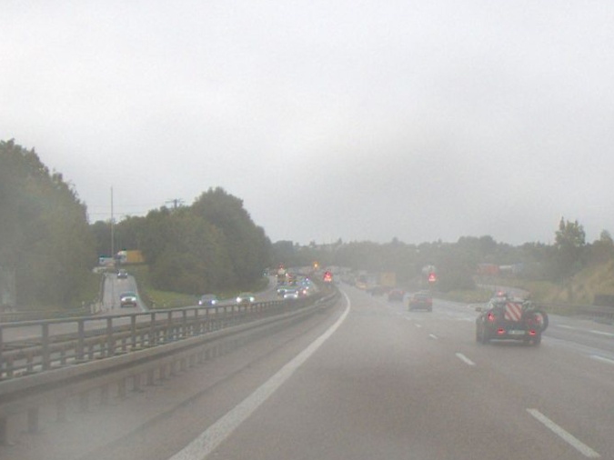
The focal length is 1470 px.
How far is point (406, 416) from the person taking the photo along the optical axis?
763 inches

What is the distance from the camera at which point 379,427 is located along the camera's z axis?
58.5 feet

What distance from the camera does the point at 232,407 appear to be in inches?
820

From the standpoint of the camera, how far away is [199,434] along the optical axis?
55.6 feet

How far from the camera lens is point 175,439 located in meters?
16.4

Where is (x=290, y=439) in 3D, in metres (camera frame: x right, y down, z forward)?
(-0.18, 2.24, 16.42)

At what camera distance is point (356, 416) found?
63.6ft

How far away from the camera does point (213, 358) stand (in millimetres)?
31405

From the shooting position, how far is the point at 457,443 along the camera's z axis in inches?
627

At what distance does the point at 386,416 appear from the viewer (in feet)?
63.6
